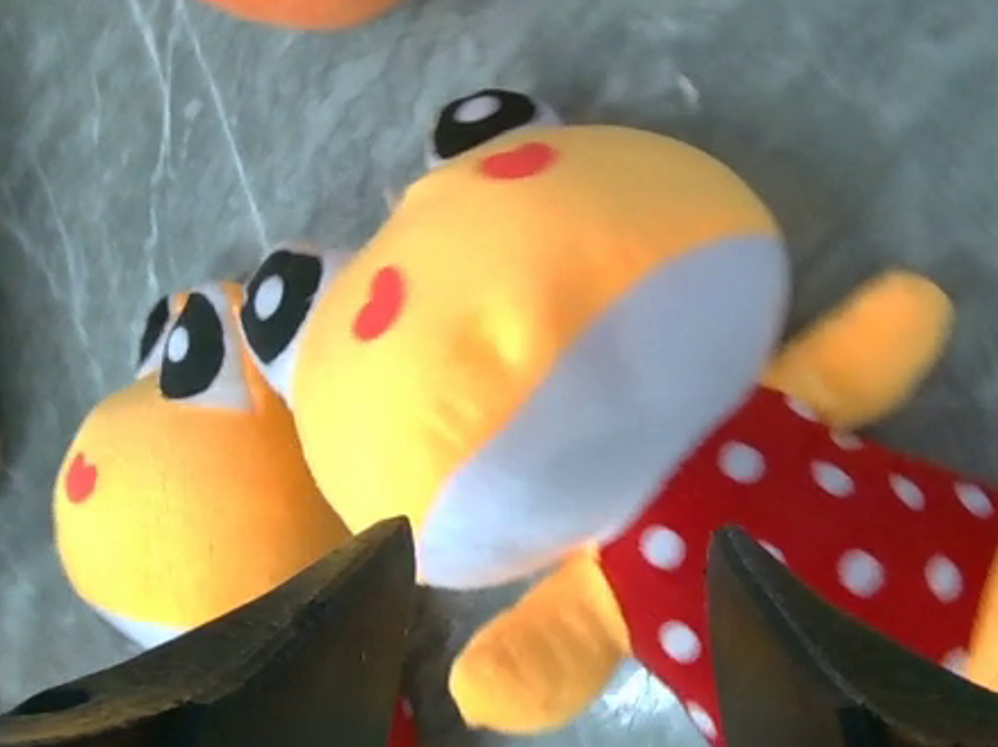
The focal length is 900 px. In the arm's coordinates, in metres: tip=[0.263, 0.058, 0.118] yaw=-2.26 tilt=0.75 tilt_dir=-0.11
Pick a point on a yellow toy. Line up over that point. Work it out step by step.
Yellow toy: pixel (557, 372)
Where the gripper would land: (646, 483)
Gap right in the image ≈ -0.013 m
Gap up in the image ≈ 0.024 m
Image right, in the arm's axes = (cos(yaw), sin(yaw)) = (cos(-2.26), sin(-2.26)) = (-0.636, -0.772)
Image up, in the arm's axes = (-sin(yaw), cos(yaw)) = (0.772, -0.636)
Move = gap right · image right + gap up · image up = -0.013 · (-0.636, -0.772) + 0.024 · (0.772, -0.636) = (0.027, -0.005) m
New position = tip + move = (0.263, 0.058) + (0.027, -0.005) = (0.290, 0.053) m
Length of the move = √(0.027² + (-0.005)²) = 0.027 m
Already lined up (within 0.02 m)? 0.027 ≥ 0.02, so no
